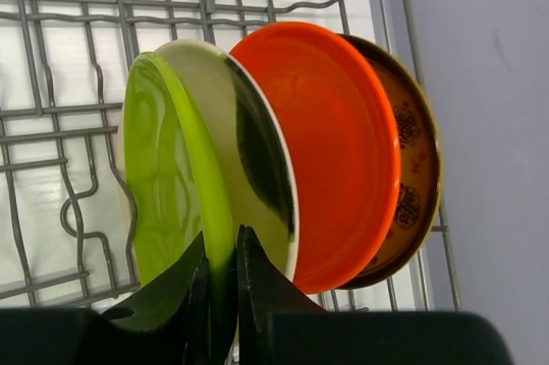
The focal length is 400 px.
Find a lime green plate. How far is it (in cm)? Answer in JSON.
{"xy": [173, 173], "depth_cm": 20.4}
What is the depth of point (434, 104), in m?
0.404
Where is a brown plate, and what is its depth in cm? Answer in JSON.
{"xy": [420, 193], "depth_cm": 20.1}
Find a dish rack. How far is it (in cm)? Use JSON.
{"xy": [33, 25], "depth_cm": 23.8}
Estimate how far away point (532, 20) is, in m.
0.323
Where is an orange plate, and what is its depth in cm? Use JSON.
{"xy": [325, 94], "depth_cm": 20.9}
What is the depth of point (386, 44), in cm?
42.1
